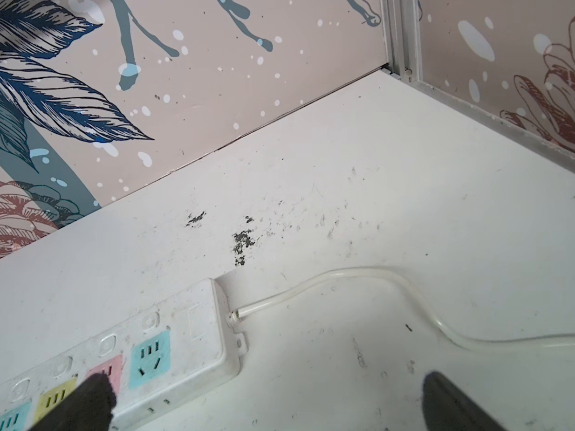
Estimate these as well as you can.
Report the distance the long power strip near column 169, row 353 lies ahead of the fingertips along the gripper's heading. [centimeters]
10.6 cm
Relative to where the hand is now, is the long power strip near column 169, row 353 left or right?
left
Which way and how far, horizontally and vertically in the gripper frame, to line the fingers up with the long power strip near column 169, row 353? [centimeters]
left: 7.1 cm and down: 11.4 cm
